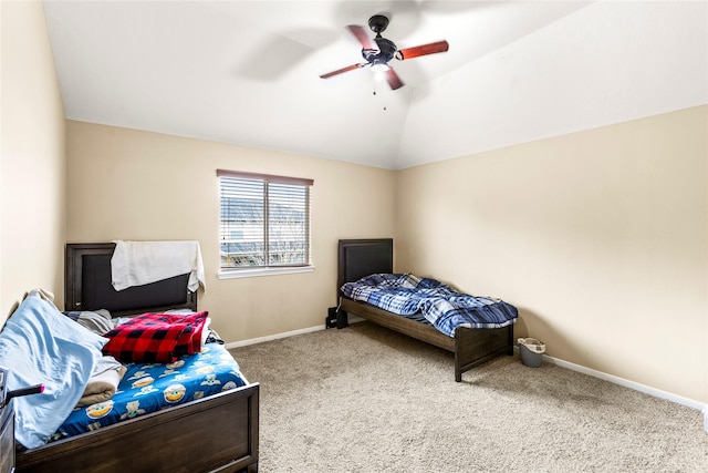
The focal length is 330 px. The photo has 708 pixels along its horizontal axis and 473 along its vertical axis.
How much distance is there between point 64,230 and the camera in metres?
2.75

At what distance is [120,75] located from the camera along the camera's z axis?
261cm

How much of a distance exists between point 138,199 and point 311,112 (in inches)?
74.7

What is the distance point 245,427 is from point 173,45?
8.77ft

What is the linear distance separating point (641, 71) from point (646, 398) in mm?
2482

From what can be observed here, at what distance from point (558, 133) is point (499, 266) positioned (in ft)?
4.77

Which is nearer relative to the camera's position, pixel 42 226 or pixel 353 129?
pixel 42 226

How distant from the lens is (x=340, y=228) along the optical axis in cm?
437

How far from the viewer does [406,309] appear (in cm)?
334

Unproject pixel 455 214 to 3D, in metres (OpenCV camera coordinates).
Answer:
(1.27, -0.28, 4.10)

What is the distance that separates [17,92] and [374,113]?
300 centimetres

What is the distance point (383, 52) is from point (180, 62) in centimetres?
164

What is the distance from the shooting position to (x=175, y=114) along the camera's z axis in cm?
305

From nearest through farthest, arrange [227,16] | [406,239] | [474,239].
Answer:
[227,16] → [474,239] → [406,239]

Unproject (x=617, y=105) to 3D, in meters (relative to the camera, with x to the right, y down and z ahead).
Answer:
(2.16, -1.07, 2.66)

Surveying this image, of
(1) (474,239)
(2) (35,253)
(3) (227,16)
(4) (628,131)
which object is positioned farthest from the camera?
(1) (474,239)

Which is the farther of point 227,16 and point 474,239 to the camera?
point 474,239

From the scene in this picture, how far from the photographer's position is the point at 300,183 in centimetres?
401

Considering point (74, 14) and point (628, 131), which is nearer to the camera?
point (74, 14)

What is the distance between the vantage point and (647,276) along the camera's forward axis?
2621 mm

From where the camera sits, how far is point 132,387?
5.14ft

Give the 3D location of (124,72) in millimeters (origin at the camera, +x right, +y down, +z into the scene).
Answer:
(-1828, -1304, 2592)

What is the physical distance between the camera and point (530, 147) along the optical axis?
11.0 ft
